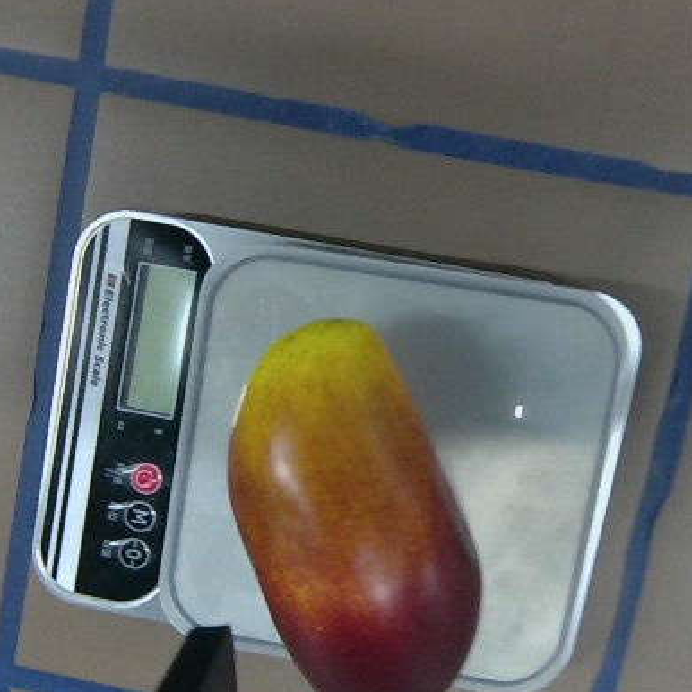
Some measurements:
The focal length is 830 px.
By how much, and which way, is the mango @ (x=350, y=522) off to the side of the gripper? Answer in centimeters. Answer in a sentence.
The left/right gap between the gripper fingers and the mango @ (x=350, y=522) measures 3.1 centimeters to the left.
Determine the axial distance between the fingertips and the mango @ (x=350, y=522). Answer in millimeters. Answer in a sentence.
The mango @ (x=350, y=522) lies ahead of the gripper tips, along the gripper axis, by 65 millimeters.
